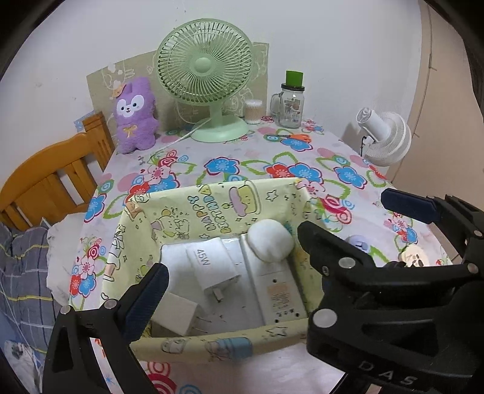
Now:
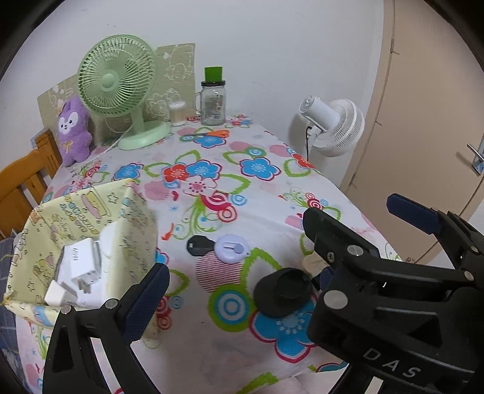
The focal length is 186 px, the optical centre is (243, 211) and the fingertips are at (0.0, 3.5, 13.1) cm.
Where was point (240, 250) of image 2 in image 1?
[366, 248]
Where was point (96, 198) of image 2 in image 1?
[250, 194]
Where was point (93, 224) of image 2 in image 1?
[230, 221]
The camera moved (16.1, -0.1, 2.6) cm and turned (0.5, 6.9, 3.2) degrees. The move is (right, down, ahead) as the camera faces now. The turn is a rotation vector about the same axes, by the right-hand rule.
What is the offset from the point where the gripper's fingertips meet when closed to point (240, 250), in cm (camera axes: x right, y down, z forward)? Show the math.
Same point in image 1: (366, 248)
Lens distortion: too large to triangulate
Depth ≈ 22.5 cm
Right of the camera = (x - centre x) × depth / focal length = (240 - 243) × 22.5 / 186 = -0.4 cm
Down from the camera = (y - centre y) × depth / focal length = (250 - 211) × 22.5 / 186 = 4.7 cm
From the fingertips = (right, down, depth) - fingertips = (-0.4, 4.7, 22.5) - (0.0, 3.5, 13.1) = (-0.4, 1.2, 9.4) cm
Between the fingers? no
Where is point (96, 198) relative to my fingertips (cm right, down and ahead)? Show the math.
Same point in image 1: (250, 194)
Lens distortion: too large to triangulate
Depth ≈ 17.3 cm
Right of the camera ≈ -17.9 cm
Down from the camera ≈ -1.6 cm
From the fingertips = (right, down, depth) - fingertips = (-17.9, -1.6, 17.3) - (0.0, 3.5, 13.1) = (-17.9, -5.1, 4.2) cm
Between the fingers? no
